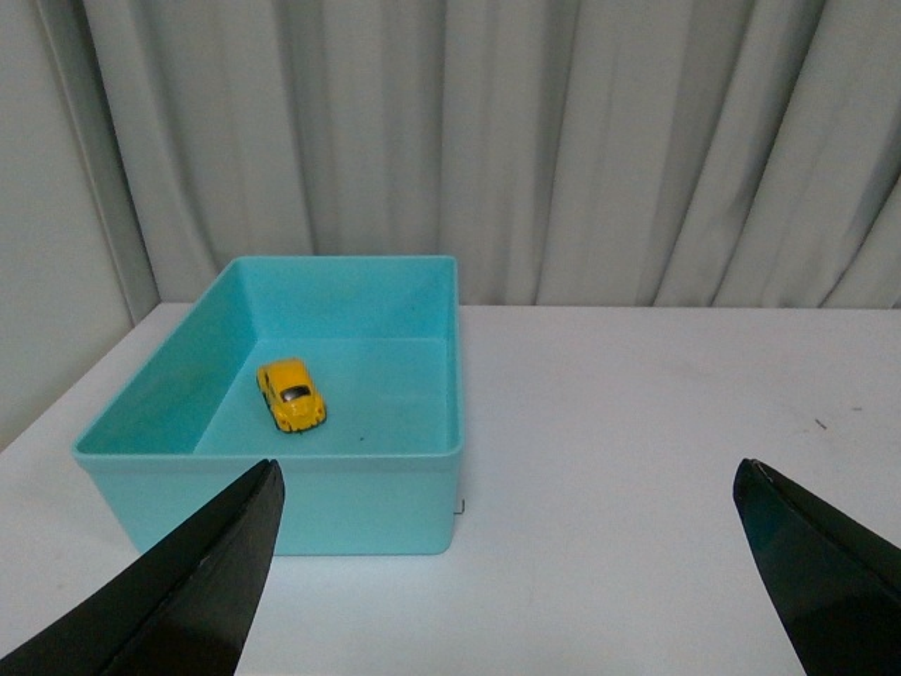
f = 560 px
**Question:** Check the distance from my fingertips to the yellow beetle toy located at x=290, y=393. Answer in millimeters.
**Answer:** It's 411 mm.

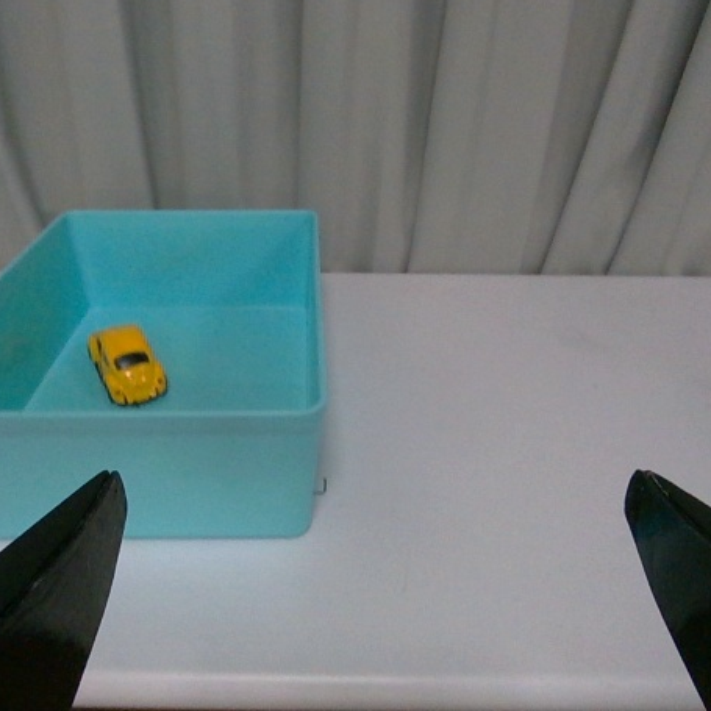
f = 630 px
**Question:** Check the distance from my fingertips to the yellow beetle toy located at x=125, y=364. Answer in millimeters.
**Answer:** It's 411 mm.

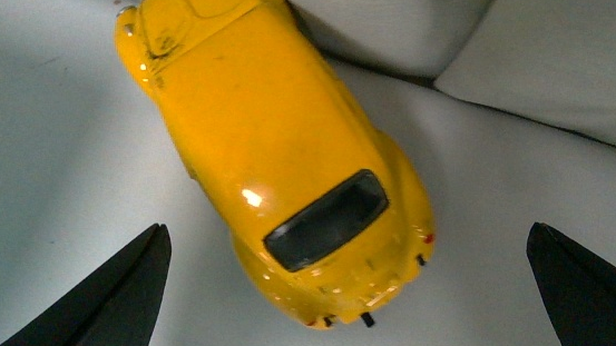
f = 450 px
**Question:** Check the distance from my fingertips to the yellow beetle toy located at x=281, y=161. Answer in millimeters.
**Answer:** It's 24 mm.

